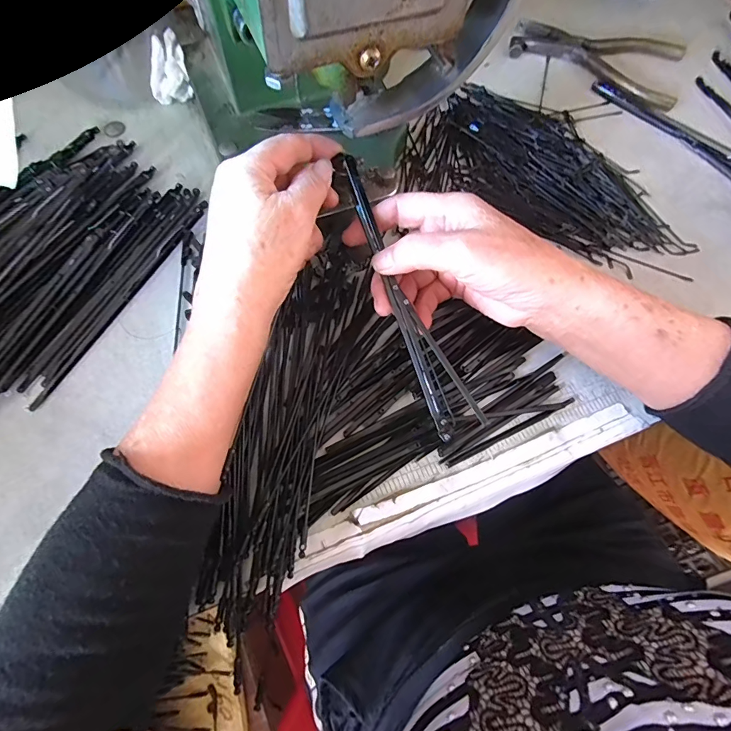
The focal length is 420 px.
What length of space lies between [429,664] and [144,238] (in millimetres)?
376

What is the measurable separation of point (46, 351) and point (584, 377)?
14.45 inches

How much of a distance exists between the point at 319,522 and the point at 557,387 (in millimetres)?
182

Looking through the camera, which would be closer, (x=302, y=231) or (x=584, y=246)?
(x=302, y=231)

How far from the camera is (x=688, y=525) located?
2.058 ft

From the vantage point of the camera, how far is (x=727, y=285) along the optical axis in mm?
324

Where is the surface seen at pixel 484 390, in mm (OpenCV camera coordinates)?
(80, 17, 282)

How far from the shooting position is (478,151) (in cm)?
35.3

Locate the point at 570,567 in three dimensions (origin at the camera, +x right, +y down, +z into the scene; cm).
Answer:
(18.3, 18.0, 37.3)

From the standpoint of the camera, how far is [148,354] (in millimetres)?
286

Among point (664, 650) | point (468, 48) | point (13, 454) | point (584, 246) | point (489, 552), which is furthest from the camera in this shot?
point (489, 552)

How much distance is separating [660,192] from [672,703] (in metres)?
0.357

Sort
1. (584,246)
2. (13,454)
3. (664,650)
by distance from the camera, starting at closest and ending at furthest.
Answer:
(664,650)
(13,454)
(584,246)

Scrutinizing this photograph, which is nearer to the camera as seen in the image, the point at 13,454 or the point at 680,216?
the point at 13,454

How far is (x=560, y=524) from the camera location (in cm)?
41.1

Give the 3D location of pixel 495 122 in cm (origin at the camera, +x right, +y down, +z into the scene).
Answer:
(11.2, -20.9, 36.1)

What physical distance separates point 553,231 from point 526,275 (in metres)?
0.137

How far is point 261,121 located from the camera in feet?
1.079

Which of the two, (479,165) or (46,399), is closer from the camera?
(46,399)

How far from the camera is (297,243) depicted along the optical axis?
8.42 inches

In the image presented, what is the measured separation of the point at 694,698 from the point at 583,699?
4.4 cm

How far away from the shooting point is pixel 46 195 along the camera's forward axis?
0.304 metres

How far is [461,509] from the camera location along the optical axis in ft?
0.848
